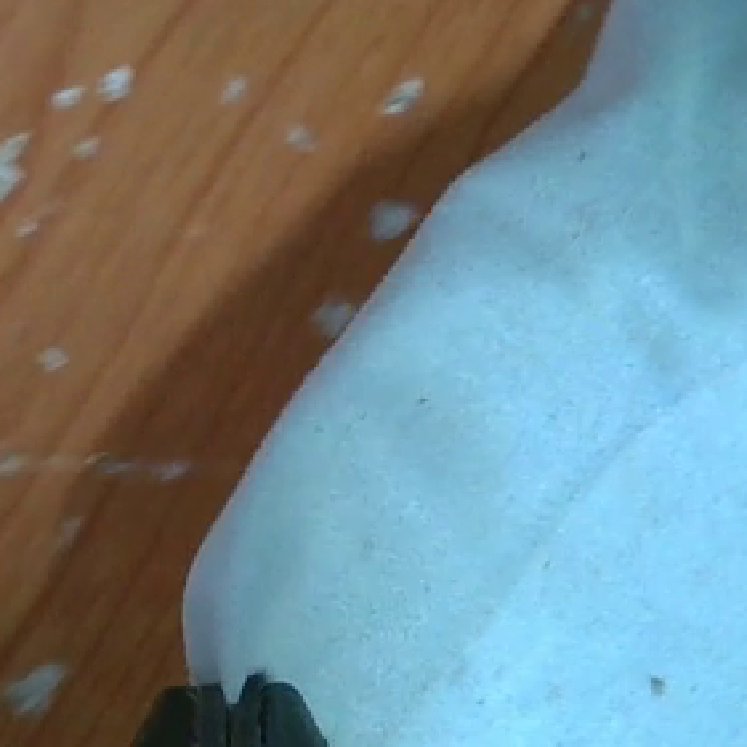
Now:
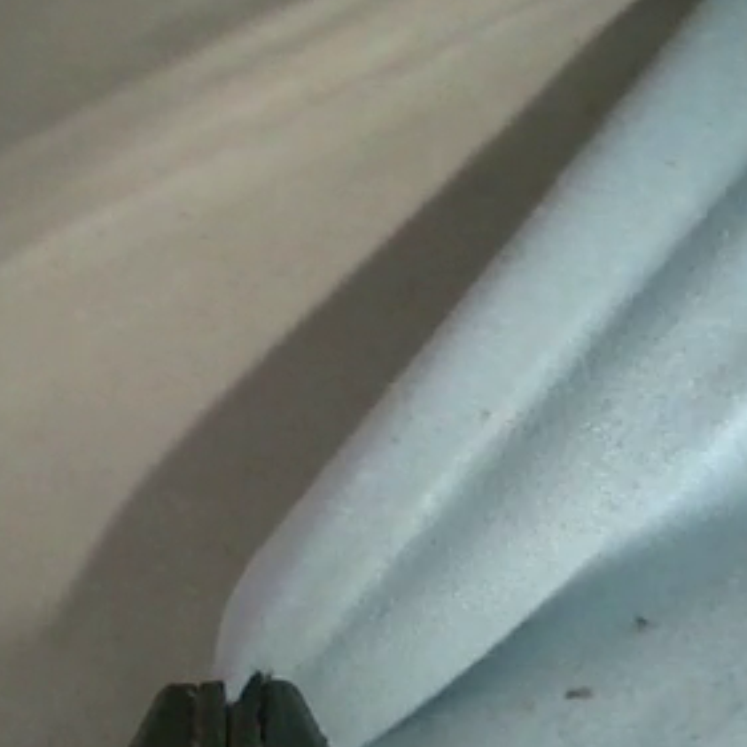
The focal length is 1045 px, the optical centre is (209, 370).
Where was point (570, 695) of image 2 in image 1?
moved
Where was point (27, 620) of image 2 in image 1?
out of view
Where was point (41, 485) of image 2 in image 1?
out of view
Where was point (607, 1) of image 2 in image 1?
out of view
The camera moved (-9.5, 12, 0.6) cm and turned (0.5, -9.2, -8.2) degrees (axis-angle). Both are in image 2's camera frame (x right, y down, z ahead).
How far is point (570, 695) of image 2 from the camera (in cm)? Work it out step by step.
Same point in image 1: it moved, so can't triangulate
Estimated depth ≈ 10.0 cm
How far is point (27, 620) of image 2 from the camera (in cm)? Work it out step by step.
Same point in image 1: out of view, so can't triangulate
Estimated depth ≈ 11.8 cm
